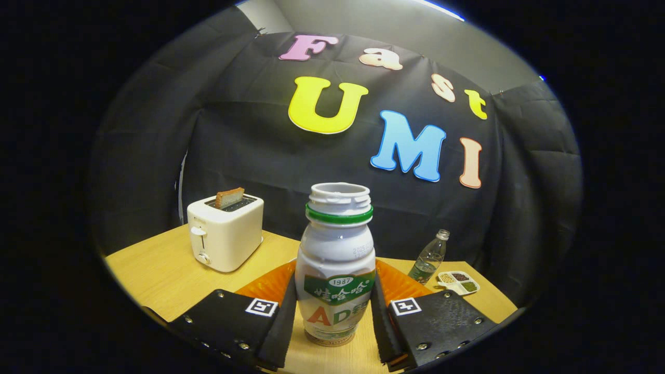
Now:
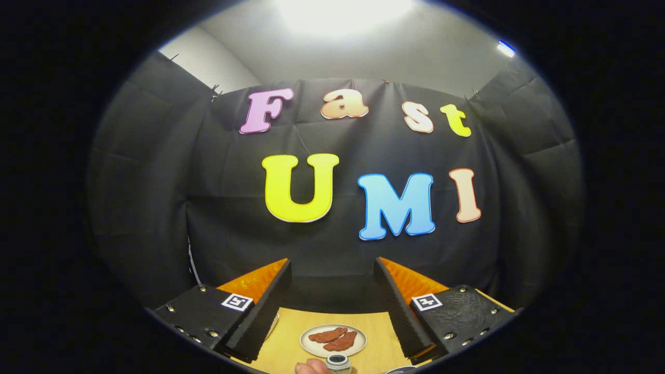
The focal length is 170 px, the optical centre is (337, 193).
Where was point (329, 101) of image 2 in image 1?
[369, 53]
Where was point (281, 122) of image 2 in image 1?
[321, 57]
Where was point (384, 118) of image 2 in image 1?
[414, 79]
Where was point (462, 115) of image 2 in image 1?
[483, 102]
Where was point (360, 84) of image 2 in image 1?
[399, 50]
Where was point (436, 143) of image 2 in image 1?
[454, 113]
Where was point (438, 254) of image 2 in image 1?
[436, 206]
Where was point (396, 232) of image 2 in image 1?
[404, 169]
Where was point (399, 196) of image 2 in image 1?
[414, 137]
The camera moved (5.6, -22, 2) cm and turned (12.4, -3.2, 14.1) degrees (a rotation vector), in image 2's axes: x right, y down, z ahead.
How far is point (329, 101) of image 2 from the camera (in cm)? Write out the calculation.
In image 1: (369, 53)
Lens distortion: too large to triangulate
Depth by eye ≈ 75.3 cm
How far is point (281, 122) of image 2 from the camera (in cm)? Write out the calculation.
In image 1: (321, 57)
Lens distortion: too large to triangulate
Depth by eye ≈ 72.1 cm
